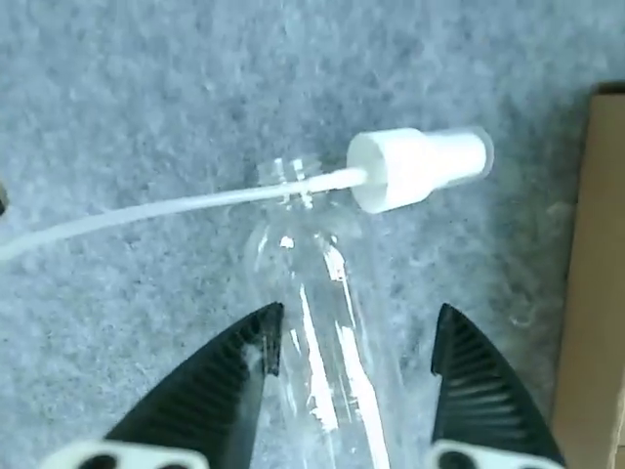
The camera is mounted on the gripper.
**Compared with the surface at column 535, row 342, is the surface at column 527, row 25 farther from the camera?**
no

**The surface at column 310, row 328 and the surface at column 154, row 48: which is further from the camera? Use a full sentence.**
For the surface at column 310, row 328 versus the surface at column 154, row 48, the deeper object is the surface at column 310, row 328.

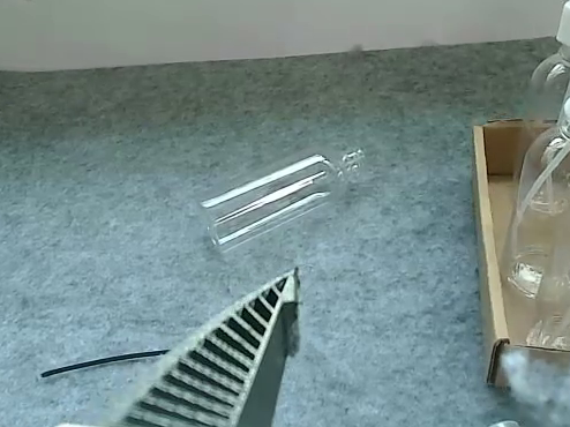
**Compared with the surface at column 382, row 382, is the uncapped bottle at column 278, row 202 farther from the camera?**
yes

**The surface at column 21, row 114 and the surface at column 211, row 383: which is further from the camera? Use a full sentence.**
For the surface at column 21, row 114 versus the surface at column 211, row 383, the deeper object is the surface at column 21, row 114.

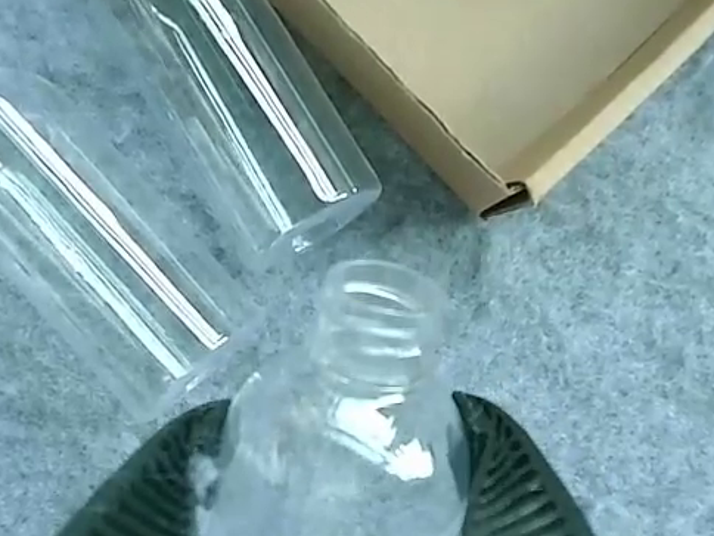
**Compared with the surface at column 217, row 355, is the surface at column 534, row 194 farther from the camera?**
no

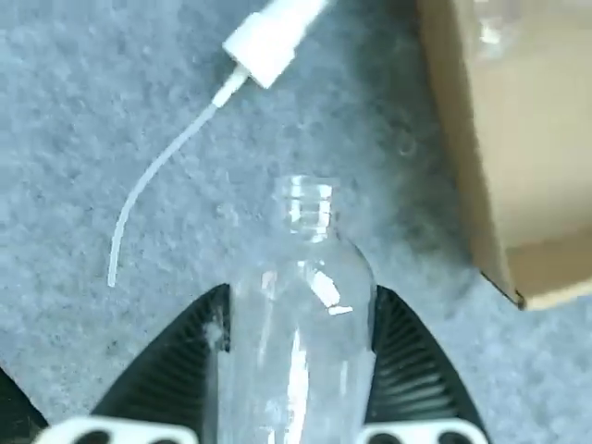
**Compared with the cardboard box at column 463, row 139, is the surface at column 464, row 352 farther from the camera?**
yes

